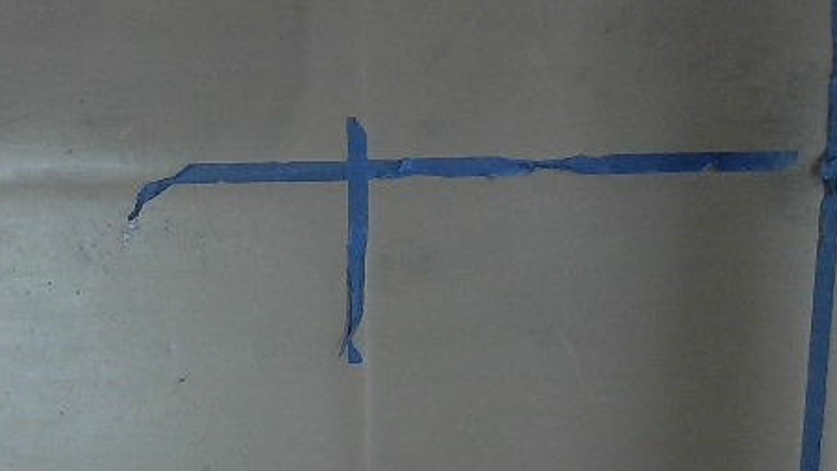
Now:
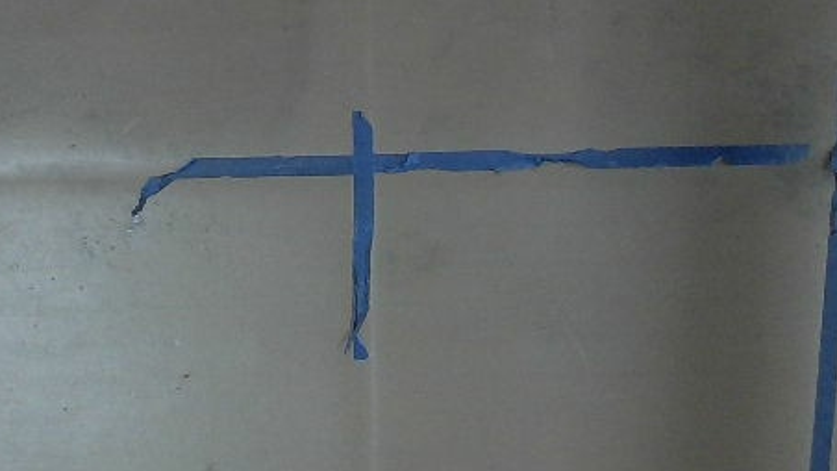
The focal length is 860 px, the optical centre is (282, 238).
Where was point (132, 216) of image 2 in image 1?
[128, 221]
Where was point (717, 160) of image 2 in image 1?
[707, 166]
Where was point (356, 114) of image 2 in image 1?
[350, 120]
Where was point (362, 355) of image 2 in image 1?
[356, 359]
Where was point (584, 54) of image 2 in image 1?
[576, 62]
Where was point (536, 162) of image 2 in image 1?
[528, 168]
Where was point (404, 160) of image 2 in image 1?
[398, 166]
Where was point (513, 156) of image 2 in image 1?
[506, 162]
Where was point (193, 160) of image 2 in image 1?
[189, 165]
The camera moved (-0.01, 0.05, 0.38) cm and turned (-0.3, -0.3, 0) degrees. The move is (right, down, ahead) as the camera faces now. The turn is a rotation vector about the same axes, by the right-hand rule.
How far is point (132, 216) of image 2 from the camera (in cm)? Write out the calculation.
In image 1: (128, 221)
Lens distortion: small
With the camera's turn undone = (128, 221) rotated by (0.3, 0.3, 0) degrees = (133, 217)
Shift in x = 133 − 132 = 1 px, too small to triangulate
Estimated depth ≈ 44.0 cm
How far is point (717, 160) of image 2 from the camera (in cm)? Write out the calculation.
In image 1: (707, 166)
Lens distortion: small
With the camera's turn undone = (707, 166) rotated by (0.3, 0.3, 0) degrees = (713, 161)
Shift in x = 713 − 717 = -4 px, too small to triangulate
Estimated depth ≈ 42.6 cm
